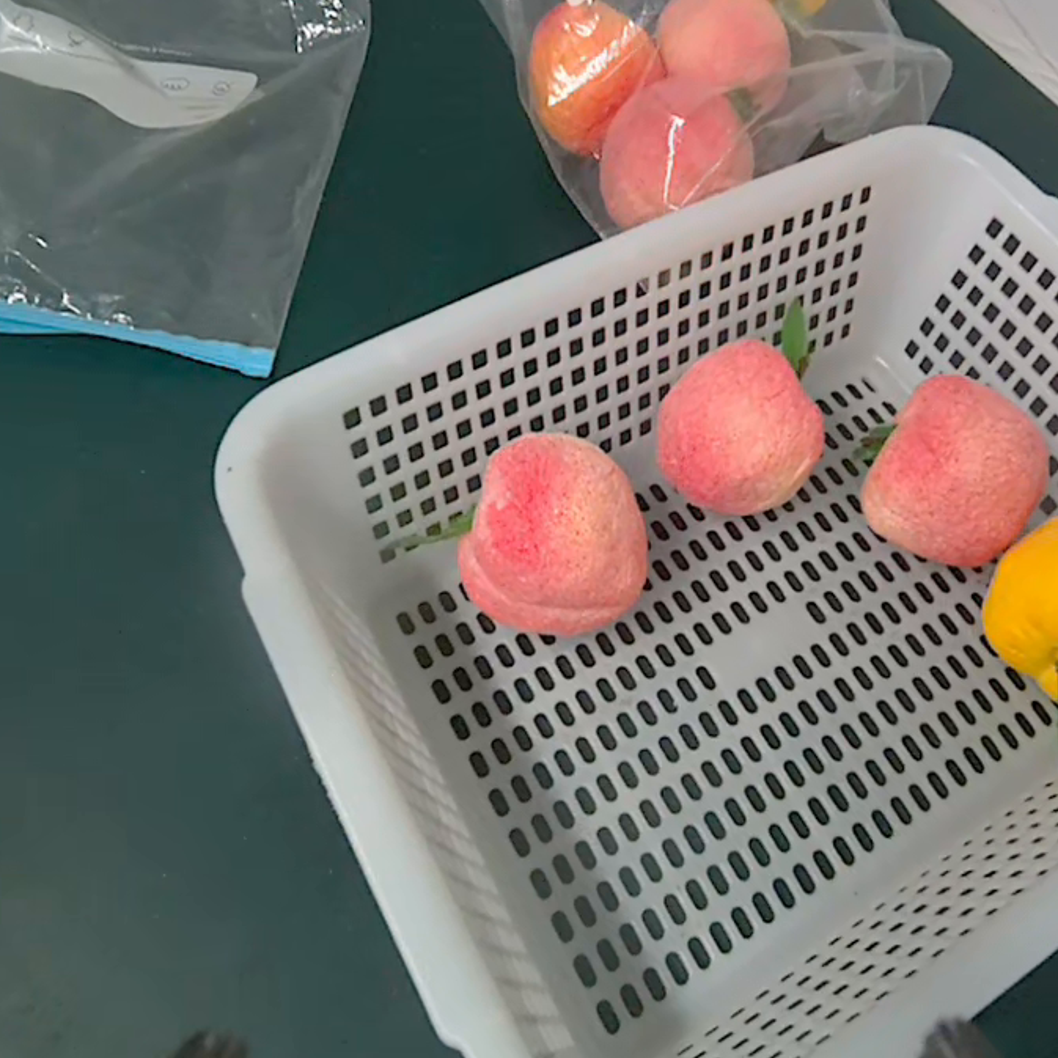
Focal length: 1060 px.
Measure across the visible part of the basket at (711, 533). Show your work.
Actual span ≈ 26.9 cm
Endpoints: (516, 277), (1040, 965)
Span in pixels = √((1040 - 516)² + (965 - 277)²) = 865 px
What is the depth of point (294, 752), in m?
0.417
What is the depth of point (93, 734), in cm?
41.5
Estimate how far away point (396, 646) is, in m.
0.433
